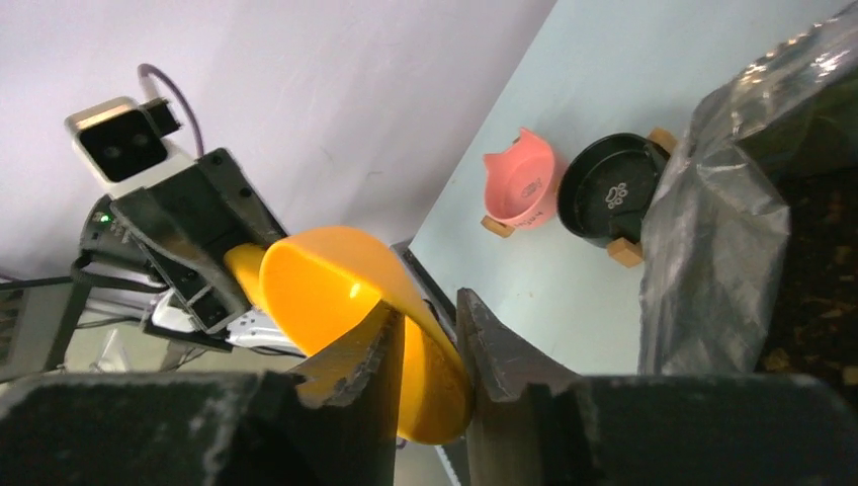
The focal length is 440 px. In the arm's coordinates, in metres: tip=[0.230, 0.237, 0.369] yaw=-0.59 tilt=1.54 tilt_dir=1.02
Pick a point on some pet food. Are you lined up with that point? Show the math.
Pet food: at (810, 335)
Where the gripper would land if lowered vertically: (431, 294)
Error right in the image ≈ 0.070 m
Error up in the image ≈ 0.020 m (measured parallel to the ground, though from here the point appears below the landing spot)
Image right, in the arm's axes = (cos(yaw), sin(yaw)) = (cos(-0.59), sin(-0.59)) = (0.831, -0.556)
Image up, in the arm's axes = (-sin(yaw), cos(yaw)) = (0.556, 0.831)
Move = error right × image right + error up × image up = 0.070 × (0.831, -0.556) + 0.020 × (0.556, 0.831) = (0.069, -0.022) m
New position = tip + move = (0.230, 0.237) + (0.069, -0.022) = (0.299, 0.215) m
Distance to move = √(0.069² + (-0.022)²) = 0.072 m
Lined up (within 0.02 m)? 0.072 ≥ 0.02, so no
